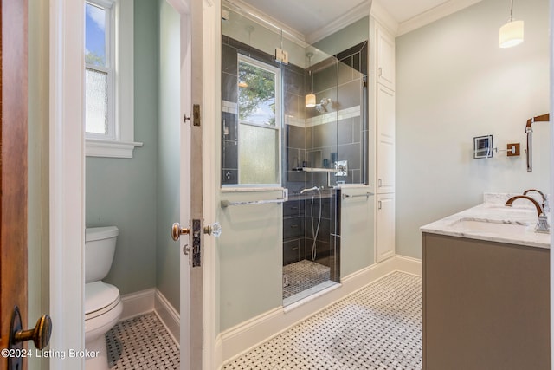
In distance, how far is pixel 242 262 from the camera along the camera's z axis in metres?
1.54

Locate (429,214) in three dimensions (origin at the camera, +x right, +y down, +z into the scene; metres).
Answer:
(1.78, 0.34, 2.72)

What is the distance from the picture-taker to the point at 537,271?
0.92 metres

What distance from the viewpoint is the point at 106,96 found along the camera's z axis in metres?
1.93

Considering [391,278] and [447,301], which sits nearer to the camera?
[447,301]

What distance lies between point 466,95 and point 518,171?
0.91 m

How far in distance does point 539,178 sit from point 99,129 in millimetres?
3820

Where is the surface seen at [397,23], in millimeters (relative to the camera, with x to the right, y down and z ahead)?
(1493, -1990, 2875)

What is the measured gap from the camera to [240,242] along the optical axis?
59.9 inches

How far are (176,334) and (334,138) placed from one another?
2.49 meters

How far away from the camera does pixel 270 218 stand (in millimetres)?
1693

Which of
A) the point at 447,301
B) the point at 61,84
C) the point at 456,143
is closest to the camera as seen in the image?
the point at 61,84

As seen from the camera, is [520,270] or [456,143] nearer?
[520,270]

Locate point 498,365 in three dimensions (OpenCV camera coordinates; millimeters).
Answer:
(947, 771, 996)

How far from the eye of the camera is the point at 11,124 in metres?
0.32

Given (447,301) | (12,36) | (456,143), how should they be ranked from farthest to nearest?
(456,143) > (447,301) > (12,36)

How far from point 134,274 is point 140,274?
0.04m

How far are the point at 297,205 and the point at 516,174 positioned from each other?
6.99ft

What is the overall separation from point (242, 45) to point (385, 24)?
6.51ft

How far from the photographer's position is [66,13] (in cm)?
59

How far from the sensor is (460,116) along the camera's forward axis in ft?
8.27

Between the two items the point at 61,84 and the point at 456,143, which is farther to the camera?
the point at 456,143

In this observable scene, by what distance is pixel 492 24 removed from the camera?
234cm
